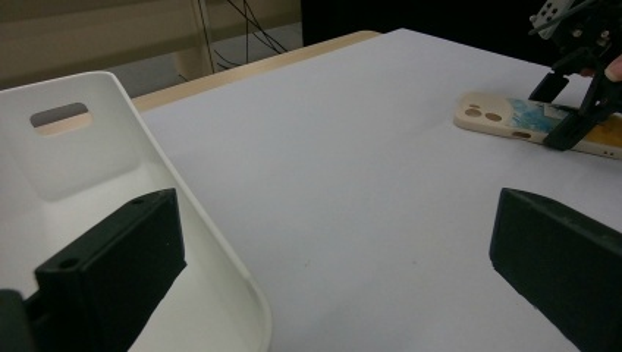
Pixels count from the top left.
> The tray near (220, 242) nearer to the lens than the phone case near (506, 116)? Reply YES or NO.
YES
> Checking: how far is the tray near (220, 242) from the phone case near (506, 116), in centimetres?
They're about 35.5 cm apart.
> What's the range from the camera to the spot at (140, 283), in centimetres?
It's 7.2 cm away.
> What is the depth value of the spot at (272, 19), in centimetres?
I'd say 180.1 cm.
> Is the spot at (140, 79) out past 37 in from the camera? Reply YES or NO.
YES
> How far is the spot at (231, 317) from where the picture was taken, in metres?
0.201 m, roughly.
